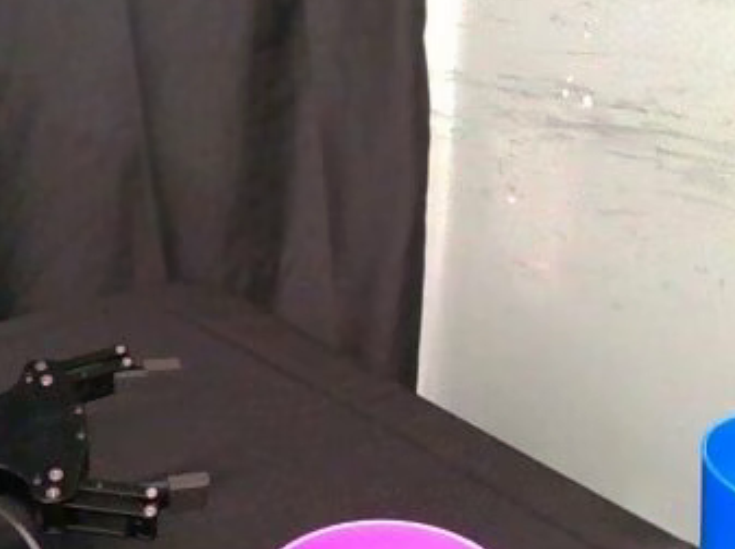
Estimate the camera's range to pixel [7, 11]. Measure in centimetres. Depth: 74.6 centimetres.
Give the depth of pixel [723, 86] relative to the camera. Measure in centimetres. Roughly 74.3 centimetres.
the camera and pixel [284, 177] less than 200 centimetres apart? yes
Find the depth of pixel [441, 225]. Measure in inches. Approximately 40.9 inches.
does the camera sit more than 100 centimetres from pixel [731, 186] no
